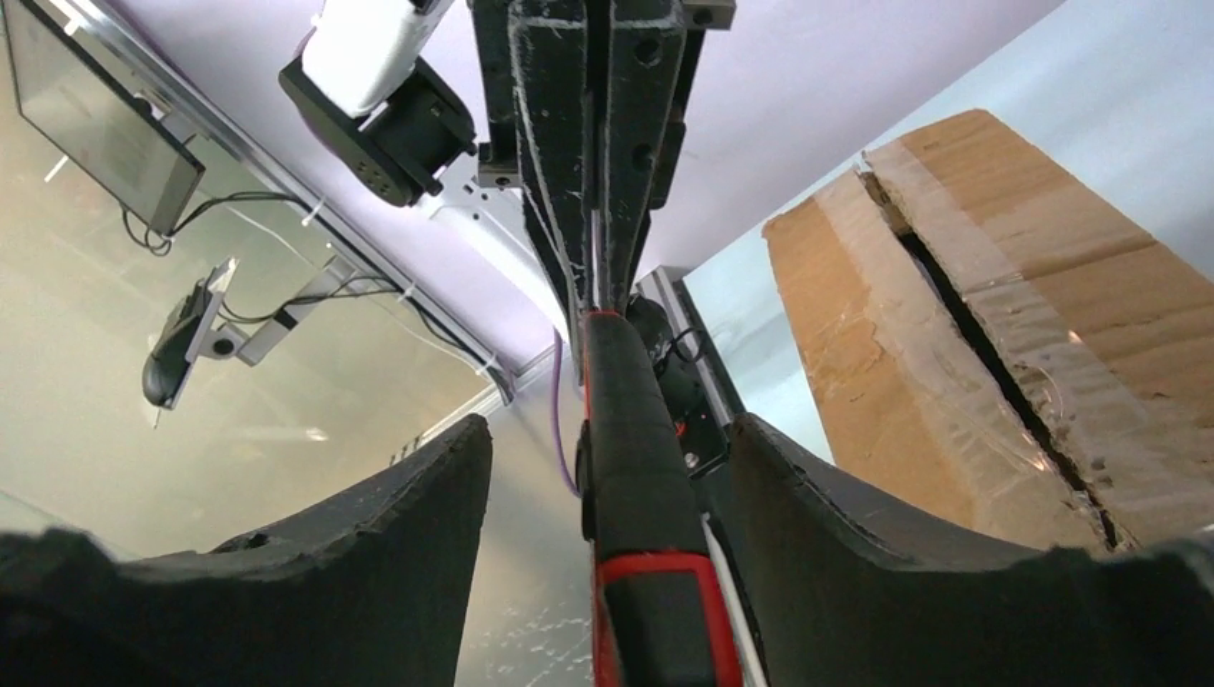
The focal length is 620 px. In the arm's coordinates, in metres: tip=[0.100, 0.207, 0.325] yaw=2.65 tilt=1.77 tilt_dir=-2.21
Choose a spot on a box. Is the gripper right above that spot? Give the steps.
Box: at (1001, 318)
Going straight down, the gripper lands at: (811, 607)
Error right in the image ≈ 0.100 m
Error up in the image ≈ 0.078 m
Image right, in the arm's axes = (cos(yaw), sin(yaw)) = (cos(2.65), sin(2.65)) = (-0.882, 0.472)
Image up, in the arm's axes = (-sin(yaw), cos(yaw)) = (-0.472, -0.882)
Move = error right · image right + error up · image up = 0.100 · (-0.882, 0.472) + 0.078 · (-0.472, -0.882) = (-0.125, -0.022) m
Target = tip + move = (0.100, 0.207) + (-0.125, -0.022) = (-0.025, 0.185) m
Length of the move = √((-0.125)² + (-0.022)²) = 0.127 m
Lined up (within 0.02 m)? 0.127 ≥ 0.02, so no
